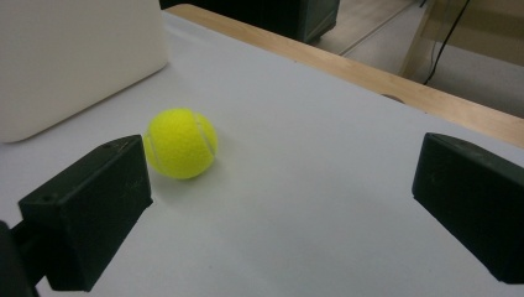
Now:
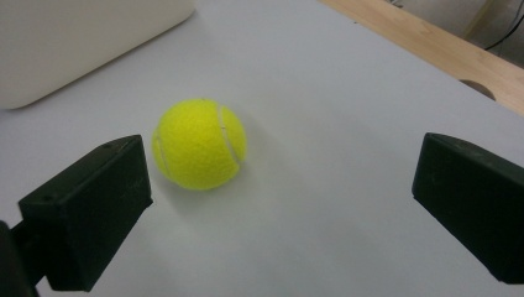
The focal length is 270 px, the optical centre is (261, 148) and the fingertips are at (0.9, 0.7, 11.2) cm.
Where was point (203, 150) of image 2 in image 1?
[184, 138]
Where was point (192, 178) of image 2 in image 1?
[176, 162]
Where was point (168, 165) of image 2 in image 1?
[157, 153]
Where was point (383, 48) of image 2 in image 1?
[318, 77]
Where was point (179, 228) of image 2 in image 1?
[165, 213]
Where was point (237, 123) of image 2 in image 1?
[209, 122]
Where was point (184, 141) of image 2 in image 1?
[170, 133]
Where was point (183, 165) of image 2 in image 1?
[169, 151]
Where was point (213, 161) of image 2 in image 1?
[192, 146]
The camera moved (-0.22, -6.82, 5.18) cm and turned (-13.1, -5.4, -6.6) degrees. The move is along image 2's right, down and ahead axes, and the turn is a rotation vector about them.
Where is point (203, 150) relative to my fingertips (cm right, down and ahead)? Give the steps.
In image 1: (184, 138)
Lens distortion: small
With the camera's turn undone = (184, 138) rotated by (13.1, 5.4, 6.6) degrees = (214, 68)
Shift in y = 68 - 150 = -82 px
Pixels from centre = 68 - 148 = -80 px
Depth = (focal length * move down - pixels from centre * move ahead) / shift = (270 * (-6.82) - (-80) * 5.18) / (-82) = (-1841.4 - (-414.4)) / (-82) = -1427 / (-82) = 17.4 cm
Right of the camera = (x - centre x) * depth / focal length = (203 - 261) * 17.4 / 270 = -3.7 cm
Down from the camera = (y - centre y) * depth / focal length = (150 - 148) * 17.4 / 270 = 0.1 cm
From the fingertips = (right, down, depth) - fingertips = (-3.7, 0.1, 17.4) - (0.9, 0.7, 11.2) = (-4.6, -0.6, 6.2) cm
If I closed now, would that point be between the fingertips? no
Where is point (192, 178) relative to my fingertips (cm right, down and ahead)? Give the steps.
In image 1: (176, 162)
Lens distortion: small
With the camera's turn undone = (176, 162) rotated by (13.1, 5.4, 6.6) degrees = (205, 92)
Shift in y = 92 - 178 = -86 px
Pixels from centre = 92 - 148 = -56 px
Depth = (focal length * move down - pixels from centre * move ahead) / shift = (270 * (-6.82) - (-56) * 5.18) / (-86) = (-1841.4 - (-290.08)) / (-86) = -1551.32 / (-86) = 18.0 cm
Right of the camera = (x - centre x) * depth / focal length = (192 - 261) * 18.0 / 270 = -4.6 cm
Down from the camera = (y - centre y) * depth / focal length = (178 - 148) * 18.0 / 270 = 2.0 cm
From the fingertips = (right, down, depth) - fingertips = (-4.6, 2.0, 18.0) - (0.9, 0.7, 11.2) = (-5.5, 1.3, 6.8) cm
If I closed now, would that point be between the fingertips? no
